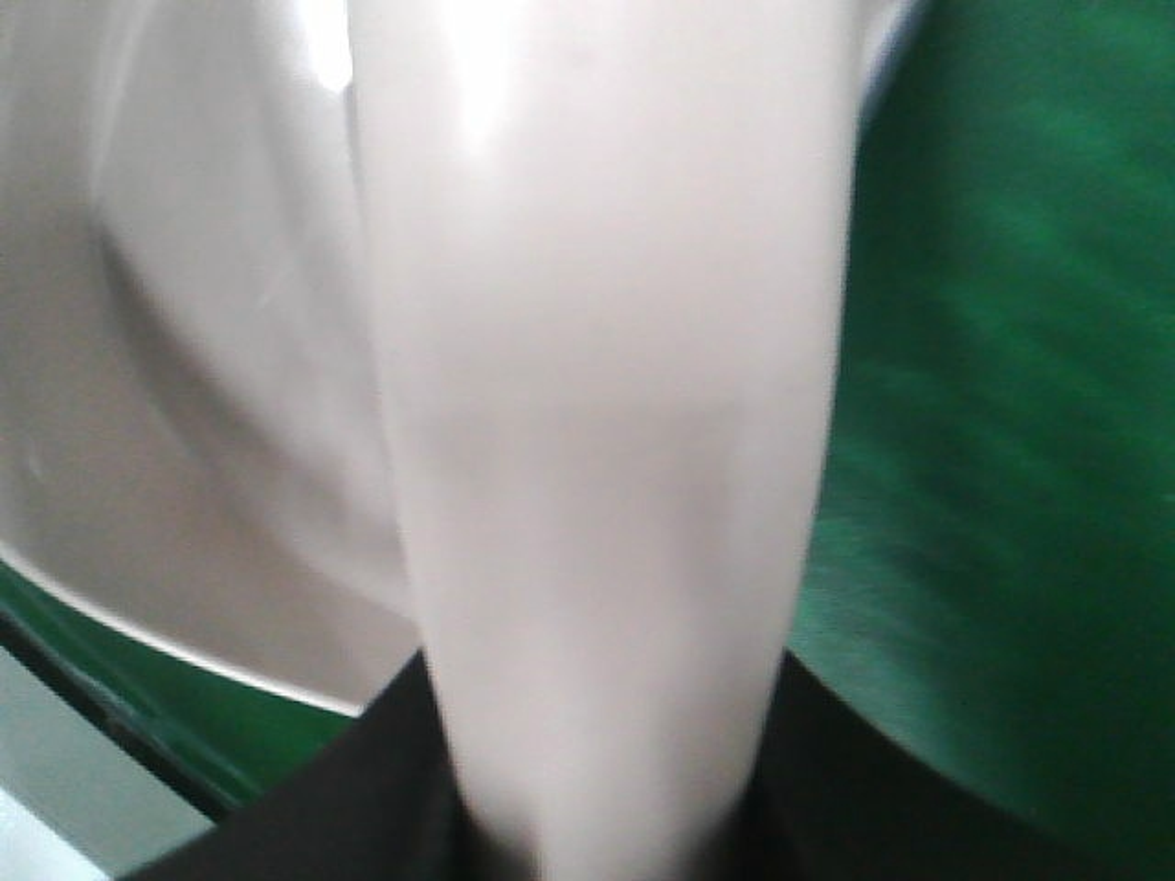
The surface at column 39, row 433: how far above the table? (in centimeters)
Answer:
3.7
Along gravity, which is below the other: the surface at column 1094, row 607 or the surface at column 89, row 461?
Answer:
surface at column 1094, row 607
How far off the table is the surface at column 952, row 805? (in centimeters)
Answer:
13.1
